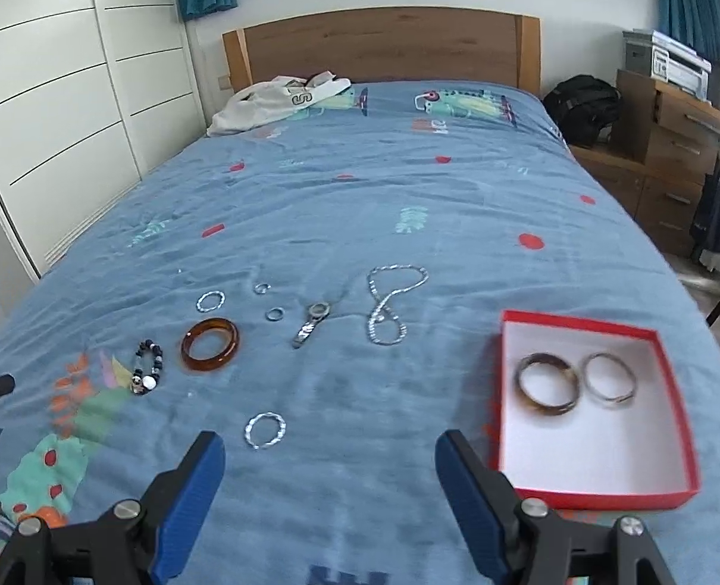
The surface at (x=411, y=548) lies at roughly 0.23 m from the camera.
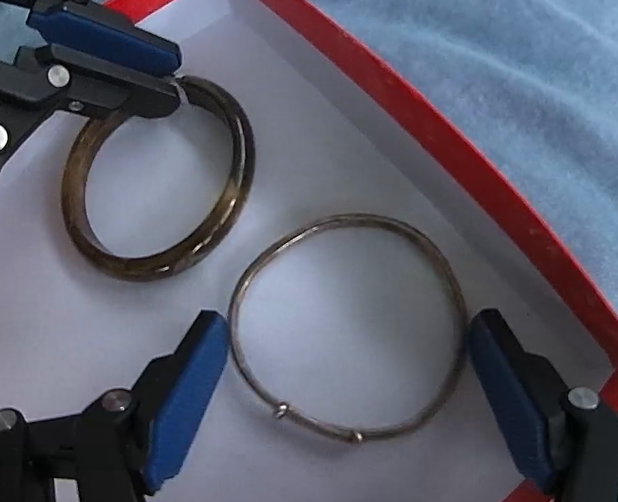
The surface at (x=393, y=183) lies at roughly 0.13 m from the camera.
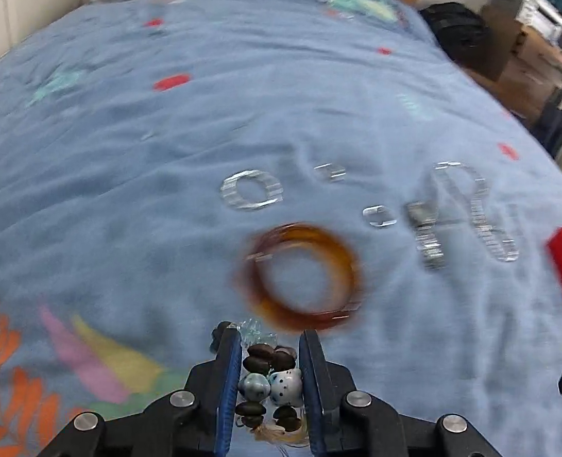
The surface at (x=535, y=248) lies at roughly 0.28 m from the camera.
